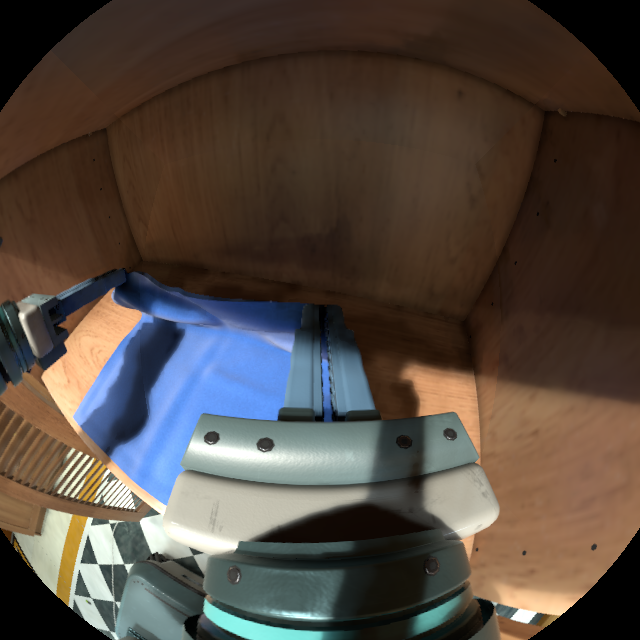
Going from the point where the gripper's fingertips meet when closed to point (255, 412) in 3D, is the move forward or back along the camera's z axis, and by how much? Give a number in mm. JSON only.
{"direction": "forward", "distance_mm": 39}

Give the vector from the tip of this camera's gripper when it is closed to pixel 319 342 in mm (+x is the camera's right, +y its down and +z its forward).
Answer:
(-2, 16, -50)

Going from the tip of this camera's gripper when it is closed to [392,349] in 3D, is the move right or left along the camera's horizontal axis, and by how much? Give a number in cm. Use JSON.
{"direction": "right", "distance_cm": 8.8}

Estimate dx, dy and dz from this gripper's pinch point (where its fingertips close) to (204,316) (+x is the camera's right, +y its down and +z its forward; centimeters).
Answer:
(-13.2, 0.0, 6.9)

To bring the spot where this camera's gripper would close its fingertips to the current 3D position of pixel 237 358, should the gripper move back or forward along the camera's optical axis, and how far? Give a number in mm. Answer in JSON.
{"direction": "forward", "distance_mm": 81}

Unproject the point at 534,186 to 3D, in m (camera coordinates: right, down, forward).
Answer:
(0.231, -0.144, 0.139)

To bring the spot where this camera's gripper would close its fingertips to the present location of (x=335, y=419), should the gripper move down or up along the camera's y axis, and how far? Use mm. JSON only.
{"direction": "down", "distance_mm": 41}

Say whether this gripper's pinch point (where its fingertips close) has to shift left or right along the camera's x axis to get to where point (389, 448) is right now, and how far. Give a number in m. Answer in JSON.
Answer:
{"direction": "right", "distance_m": 0.017}

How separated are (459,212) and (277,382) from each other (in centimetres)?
27.9

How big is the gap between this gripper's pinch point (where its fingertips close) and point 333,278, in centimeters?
17.1

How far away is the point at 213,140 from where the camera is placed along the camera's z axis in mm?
211

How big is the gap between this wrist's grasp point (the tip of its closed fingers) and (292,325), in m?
0.026

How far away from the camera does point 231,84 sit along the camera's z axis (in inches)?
6.01

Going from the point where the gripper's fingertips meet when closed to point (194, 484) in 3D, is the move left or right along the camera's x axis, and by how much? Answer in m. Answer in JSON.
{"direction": "left", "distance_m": 0.031}

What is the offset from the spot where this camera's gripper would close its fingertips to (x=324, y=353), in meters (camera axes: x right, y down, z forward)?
(0.002, 0.030, 0.006)

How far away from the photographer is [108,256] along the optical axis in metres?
0.316

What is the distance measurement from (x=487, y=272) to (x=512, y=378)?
0.149m

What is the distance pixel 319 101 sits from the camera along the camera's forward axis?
0.163m

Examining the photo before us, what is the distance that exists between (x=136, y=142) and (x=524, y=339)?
59.6cm

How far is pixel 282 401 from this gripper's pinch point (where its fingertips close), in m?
0.105
